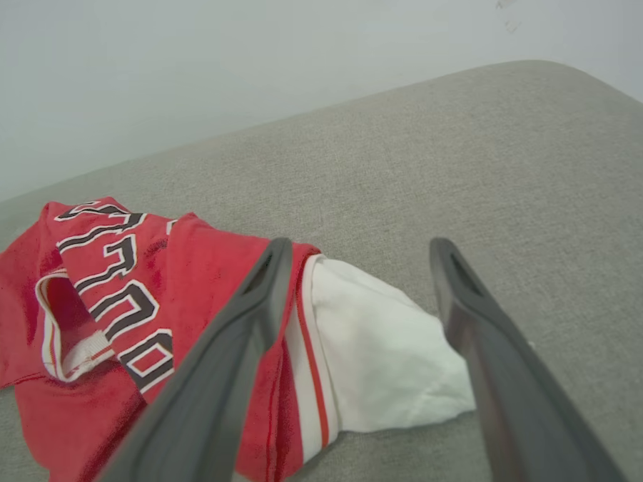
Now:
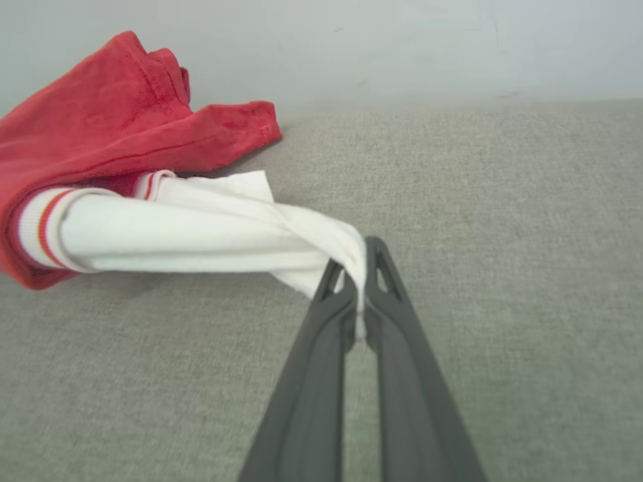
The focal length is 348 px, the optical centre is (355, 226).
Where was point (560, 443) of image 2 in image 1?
[456, 158]
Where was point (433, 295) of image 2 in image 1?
[395, 136]
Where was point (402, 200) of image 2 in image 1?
[374, 115]
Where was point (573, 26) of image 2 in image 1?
[461, 41]
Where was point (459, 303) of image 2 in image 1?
[407, 135]
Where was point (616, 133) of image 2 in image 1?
[480, 73]
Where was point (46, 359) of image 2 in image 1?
[216, 198]
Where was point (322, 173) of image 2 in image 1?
[331, 117]
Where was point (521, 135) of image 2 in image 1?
[430, 84]
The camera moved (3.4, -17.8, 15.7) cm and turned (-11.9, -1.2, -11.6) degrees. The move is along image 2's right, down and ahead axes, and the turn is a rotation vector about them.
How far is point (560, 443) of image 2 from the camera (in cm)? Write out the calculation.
Same point in image 1: (456, 158)
Lens distortion: too large to triangulate
Depth by eye: about 12.3 cm
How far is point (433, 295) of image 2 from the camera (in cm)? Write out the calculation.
Same point in image 1: (395, 136)
Lens distortion: small
Corrected for the turn = (395, 136) rotated by (11.9, 1.2, 11.6) degrees = (432, 65)
Parallax in y = 65 - 295 = -230 px
Pixels from centre = 65 - 226 = -161 px
Depth = (focal length * move down - pixels from centre * move ahead) / parallax = (348 * (-17.8) - (-161) * 15.7) / (-230) = (-6194.4 - (-2527.7)) / (-230) = -3666.7 / (-230) = 15.9 cm
